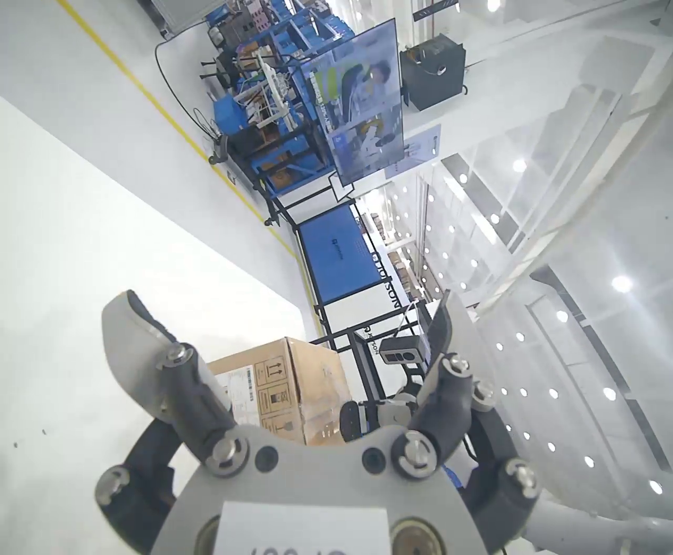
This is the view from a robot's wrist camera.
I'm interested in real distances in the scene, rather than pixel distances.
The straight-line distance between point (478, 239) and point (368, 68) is 13.8 ft.
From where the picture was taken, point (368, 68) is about 6.8 ft away.
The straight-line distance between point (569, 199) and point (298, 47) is 15.4 ft.
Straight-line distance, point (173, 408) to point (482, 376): 0.3 ft.
